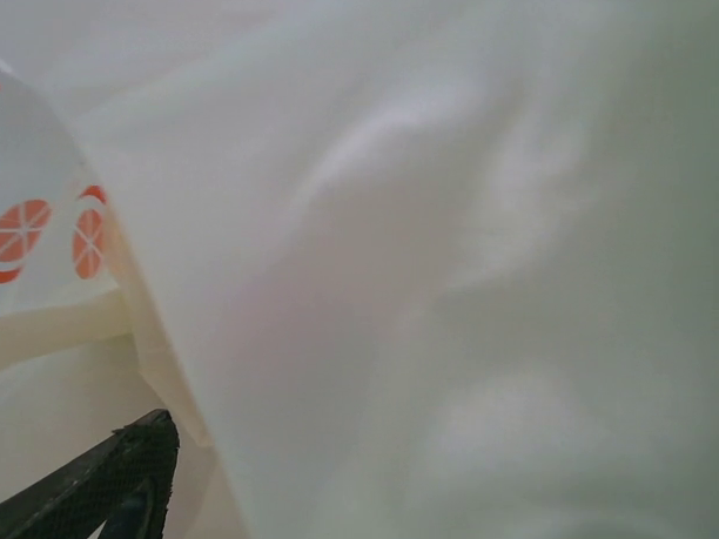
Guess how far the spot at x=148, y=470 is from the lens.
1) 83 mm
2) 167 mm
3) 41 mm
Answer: 1)
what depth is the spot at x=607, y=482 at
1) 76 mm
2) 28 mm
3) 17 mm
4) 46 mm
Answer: 1)
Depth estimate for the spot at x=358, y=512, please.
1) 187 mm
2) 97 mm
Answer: 1)
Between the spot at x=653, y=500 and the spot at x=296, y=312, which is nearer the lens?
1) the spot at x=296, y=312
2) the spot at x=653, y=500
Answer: 2)
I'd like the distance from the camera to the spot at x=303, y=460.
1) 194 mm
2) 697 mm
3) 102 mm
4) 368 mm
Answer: 1)
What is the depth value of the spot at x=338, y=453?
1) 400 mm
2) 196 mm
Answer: 2)
